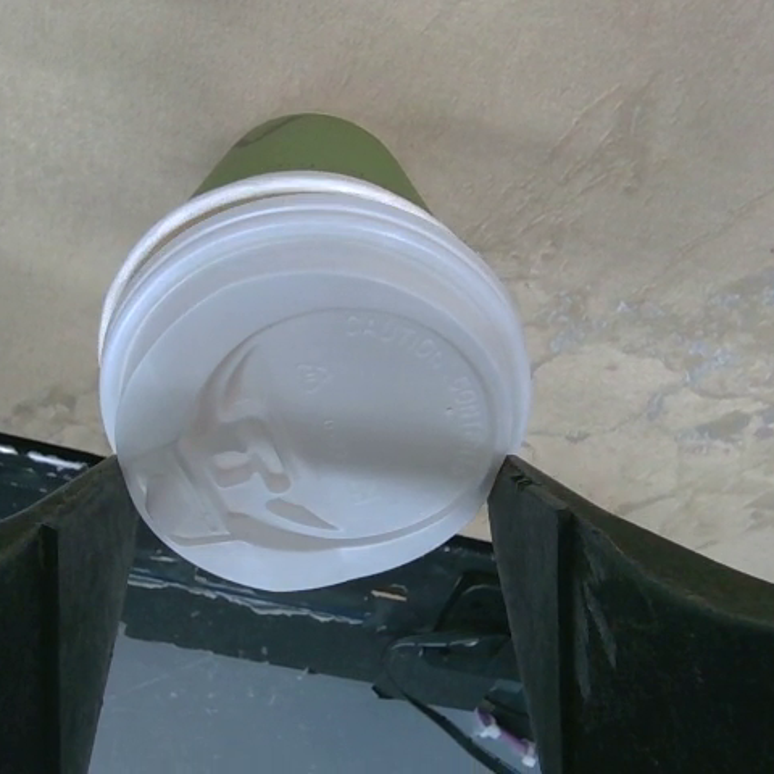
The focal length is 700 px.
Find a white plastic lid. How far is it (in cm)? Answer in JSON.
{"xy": [315, 371], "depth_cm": 12.8}
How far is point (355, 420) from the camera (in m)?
0.134
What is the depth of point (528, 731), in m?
0.425
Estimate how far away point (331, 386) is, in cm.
13.0
